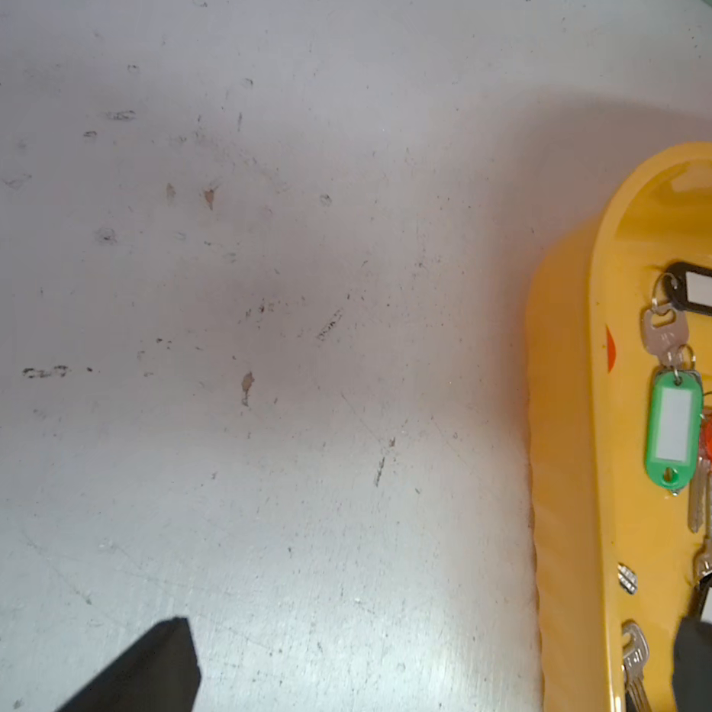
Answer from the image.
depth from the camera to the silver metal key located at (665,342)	9.2 in.
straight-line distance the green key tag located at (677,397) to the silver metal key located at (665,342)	1.0 in.
